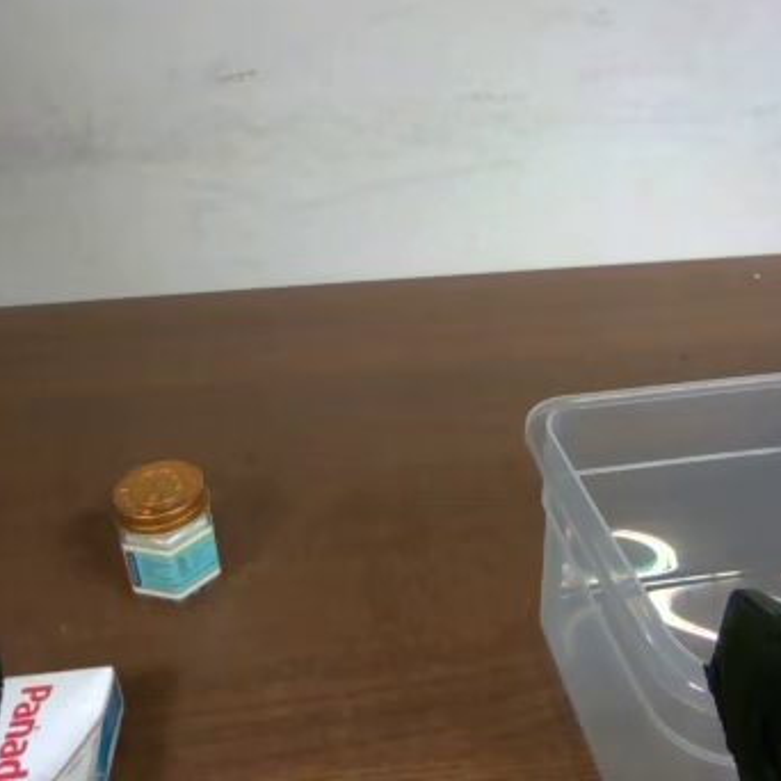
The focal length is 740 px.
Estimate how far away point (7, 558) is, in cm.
35.3
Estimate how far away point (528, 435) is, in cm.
26.4
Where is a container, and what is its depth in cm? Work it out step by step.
Location: (160, 496)
Endpoints: (155, 462), (177, 600)
Apparent size = sqrt((177 - 155)^2 + (600 - 462)^2) = 140 px
Physical size: about 6.0 cm
Depth = focal length * physical size / apparent size = 740 * 6.0 / 140 = 31.7 cm
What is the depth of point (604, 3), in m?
0.543
